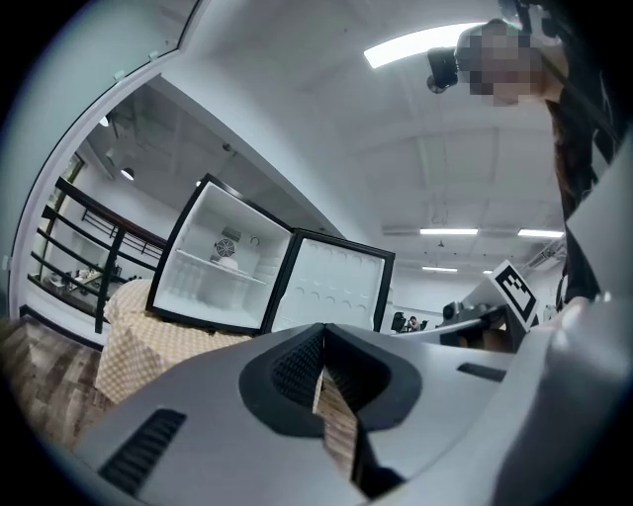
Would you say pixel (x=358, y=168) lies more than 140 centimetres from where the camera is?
yep
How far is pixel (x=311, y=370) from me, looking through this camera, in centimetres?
about 8.5 centimetres
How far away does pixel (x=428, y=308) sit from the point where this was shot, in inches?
about 177.4 inches
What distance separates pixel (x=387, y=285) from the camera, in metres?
about 0.518 metres
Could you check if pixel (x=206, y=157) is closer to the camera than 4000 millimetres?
yep
